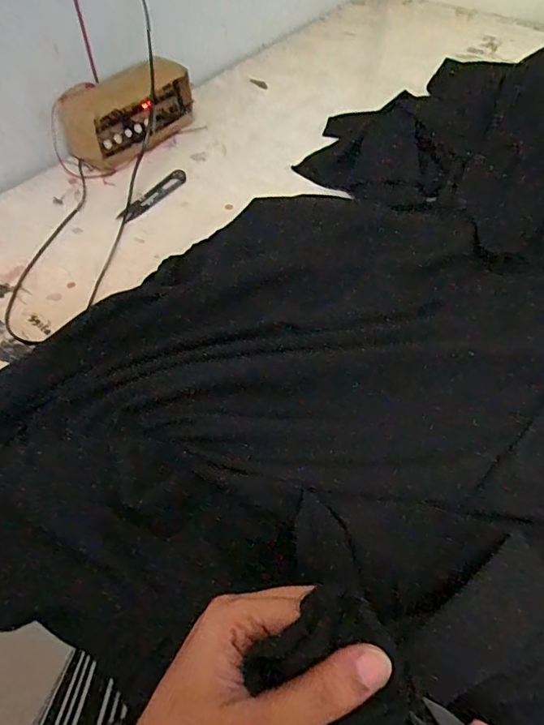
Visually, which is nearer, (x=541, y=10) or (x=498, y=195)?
(x=498, y=195)

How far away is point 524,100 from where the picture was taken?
629mm

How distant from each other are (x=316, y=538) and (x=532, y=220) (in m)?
0.447

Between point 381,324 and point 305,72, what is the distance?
0.635m

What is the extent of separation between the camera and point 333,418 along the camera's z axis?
38.3cm

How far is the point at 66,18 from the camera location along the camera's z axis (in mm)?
620

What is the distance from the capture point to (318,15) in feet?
3.233

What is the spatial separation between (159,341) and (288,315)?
4.37 inches

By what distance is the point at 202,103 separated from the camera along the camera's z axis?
2.577 feet

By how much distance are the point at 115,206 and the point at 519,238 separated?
477 mm

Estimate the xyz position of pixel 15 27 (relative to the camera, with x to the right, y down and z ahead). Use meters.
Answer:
(-0.299, -0.390, 0.583)

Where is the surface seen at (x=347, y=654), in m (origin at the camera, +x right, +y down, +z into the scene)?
(0.031, 0.121, 0.207)

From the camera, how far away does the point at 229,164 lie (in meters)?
0.700

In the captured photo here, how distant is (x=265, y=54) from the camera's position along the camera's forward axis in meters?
0.903

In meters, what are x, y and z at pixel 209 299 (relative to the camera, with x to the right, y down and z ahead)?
(-0.054, -0.055, 0.434)

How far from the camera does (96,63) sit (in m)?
0.673

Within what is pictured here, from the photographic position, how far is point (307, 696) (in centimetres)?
20.2

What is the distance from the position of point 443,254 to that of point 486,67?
0.368 metres

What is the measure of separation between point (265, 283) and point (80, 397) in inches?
7.23

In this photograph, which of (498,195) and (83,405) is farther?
(498,195)

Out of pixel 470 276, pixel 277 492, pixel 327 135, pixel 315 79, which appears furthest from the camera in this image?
pixel 315 79

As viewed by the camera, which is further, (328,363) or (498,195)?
(498,195)

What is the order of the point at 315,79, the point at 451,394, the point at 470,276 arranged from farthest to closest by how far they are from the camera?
the point at 315,79
the point at 470,276
the point at 451,394
